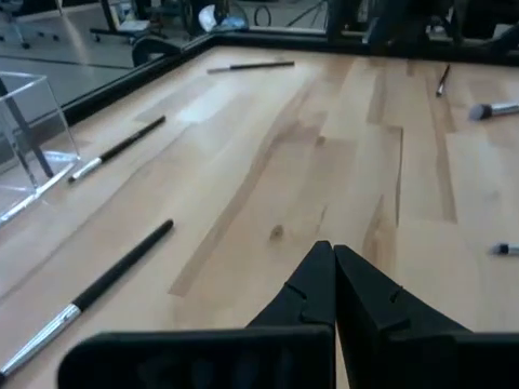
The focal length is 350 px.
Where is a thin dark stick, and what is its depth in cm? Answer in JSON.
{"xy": [81, 303], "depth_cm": 19.6}
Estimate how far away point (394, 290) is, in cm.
7.4
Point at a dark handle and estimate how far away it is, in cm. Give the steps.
Pixel: (108, 279)
Edge pixels: (77, 306), (172, 222)
Size in the image = sqrt((172 - 77)^2 + (306 - 222)^2) = 127 px
Physical size: about 7.9 cm
Depth = focal length * physical size / size in the image = 350 * 7.9 / 127 = 21.8 cm
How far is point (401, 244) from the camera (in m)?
0.242
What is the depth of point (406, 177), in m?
0.309
